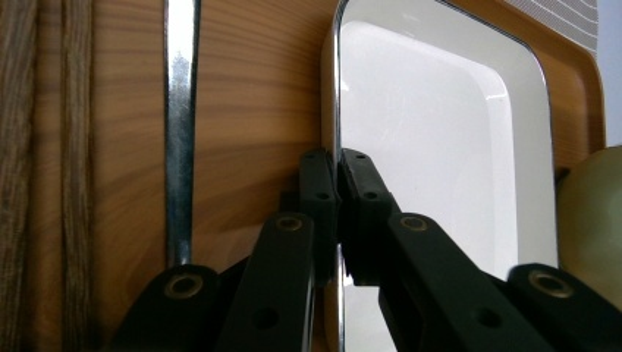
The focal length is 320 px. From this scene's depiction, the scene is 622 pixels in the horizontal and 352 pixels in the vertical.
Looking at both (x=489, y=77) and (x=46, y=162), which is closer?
(x=46, y=162)

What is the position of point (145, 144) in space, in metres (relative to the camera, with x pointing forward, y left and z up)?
(0.082, 0.042, 0.008)

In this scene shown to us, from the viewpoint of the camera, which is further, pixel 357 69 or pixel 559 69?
pixel 559 69

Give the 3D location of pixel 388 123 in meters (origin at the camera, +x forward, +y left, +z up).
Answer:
(0.121, -0.029, 0.020)

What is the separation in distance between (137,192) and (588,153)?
32.3cm

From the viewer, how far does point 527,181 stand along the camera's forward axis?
170 mm

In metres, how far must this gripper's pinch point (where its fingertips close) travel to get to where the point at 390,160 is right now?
0.024

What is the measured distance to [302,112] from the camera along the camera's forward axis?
0.351 ft

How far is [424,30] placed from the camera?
133 millimetres

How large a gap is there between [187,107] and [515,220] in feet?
0.566

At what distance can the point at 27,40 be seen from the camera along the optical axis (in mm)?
68

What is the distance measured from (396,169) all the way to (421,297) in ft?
0.235

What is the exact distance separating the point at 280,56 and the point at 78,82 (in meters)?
0.057

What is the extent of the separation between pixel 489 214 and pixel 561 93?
0.143m

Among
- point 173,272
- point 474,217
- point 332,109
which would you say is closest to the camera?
point 173,272

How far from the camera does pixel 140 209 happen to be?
0.267 ft

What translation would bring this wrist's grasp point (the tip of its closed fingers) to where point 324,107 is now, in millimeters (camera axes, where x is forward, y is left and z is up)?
(-5, 5, 25)

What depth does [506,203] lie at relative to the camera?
16.9 cm

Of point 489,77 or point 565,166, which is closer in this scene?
point 489,77

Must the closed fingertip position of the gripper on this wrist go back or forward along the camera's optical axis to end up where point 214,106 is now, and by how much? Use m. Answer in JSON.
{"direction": "back", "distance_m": 0.020}

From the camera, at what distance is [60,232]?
0.236 feet

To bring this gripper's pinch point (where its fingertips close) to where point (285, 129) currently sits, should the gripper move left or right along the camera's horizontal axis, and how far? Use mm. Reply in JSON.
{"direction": "left", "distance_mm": 18}

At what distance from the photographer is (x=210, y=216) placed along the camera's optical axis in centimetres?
9.1

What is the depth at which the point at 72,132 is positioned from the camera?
0.073 metres

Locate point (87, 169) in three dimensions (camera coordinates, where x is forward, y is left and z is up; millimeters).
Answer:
(75, 53, 2)

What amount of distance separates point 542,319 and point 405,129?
86 millimetres

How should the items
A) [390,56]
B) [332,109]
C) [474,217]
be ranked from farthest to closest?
[474,217] → [390,56] → [332,109]
